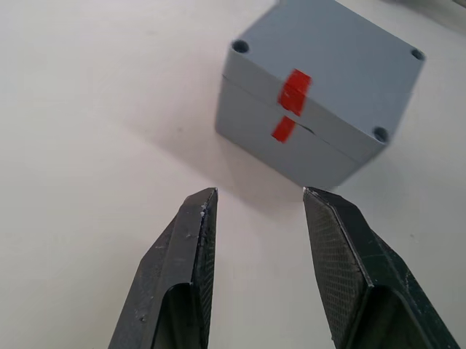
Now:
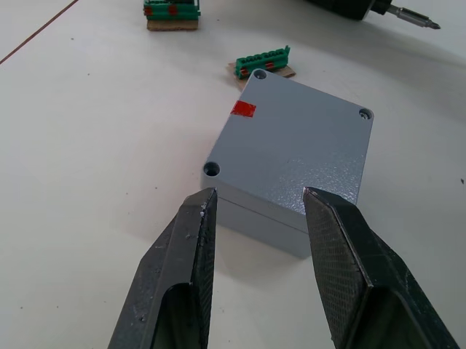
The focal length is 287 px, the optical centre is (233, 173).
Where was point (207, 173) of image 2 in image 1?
moved
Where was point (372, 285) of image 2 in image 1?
on the gripper
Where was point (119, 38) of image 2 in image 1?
out of view
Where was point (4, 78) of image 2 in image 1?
out of view
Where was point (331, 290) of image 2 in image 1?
on the gripper
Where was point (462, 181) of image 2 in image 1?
out of view
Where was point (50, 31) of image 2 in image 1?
out of view
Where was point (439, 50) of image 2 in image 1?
out of view
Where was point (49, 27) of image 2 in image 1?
out of view
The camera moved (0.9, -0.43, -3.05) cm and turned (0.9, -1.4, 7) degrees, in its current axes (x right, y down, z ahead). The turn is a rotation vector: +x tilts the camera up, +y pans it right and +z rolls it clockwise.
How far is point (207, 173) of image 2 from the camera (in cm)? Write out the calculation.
Same point in image 1: it moved, so can't triangulate
Estimated depth ≈ 13.0 cm
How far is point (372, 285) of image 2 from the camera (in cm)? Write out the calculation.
Same point in image 1: it moves with the camera, so can't triangulate
Estimated depth ≈ 5.6 cm
